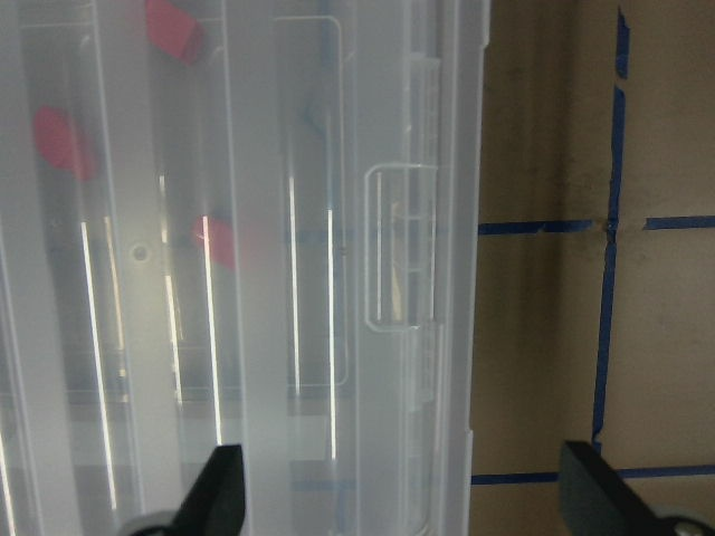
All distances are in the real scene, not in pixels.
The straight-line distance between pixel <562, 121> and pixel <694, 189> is 0.129 meters.
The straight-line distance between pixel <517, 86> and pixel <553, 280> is 0.167 meters.
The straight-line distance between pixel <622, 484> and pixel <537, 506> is 0.429 meters.
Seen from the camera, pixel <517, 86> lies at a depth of 0.419 meters.
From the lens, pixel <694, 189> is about 0.436 meters away.
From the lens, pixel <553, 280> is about 0.451 meters away.
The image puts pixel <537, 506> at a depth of 0.494 meters.
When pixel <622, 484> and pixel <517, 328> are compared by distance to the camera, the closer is pixel <622, 484>.
